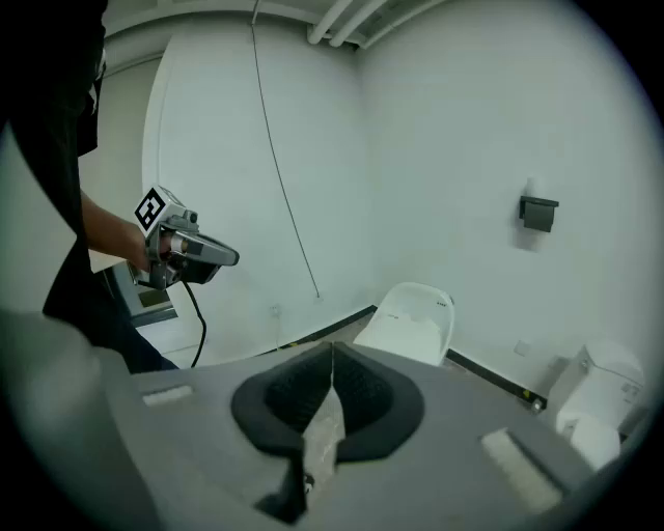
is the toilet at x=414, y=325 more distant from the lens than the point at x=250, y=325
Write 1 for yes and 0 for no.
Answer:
0
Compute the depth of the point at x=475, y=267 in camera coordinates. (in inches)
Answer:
28.0 inches
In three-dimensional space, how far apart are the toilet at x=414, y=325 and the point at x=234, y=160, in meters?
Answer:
1.360 meters
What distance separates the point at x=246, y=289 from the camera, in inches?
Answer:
36.9 inches
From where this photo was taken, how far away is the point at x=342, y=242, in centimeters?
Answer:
123.9 centimeters
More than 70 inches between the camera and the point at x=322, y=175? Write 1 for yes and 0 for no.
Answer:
0
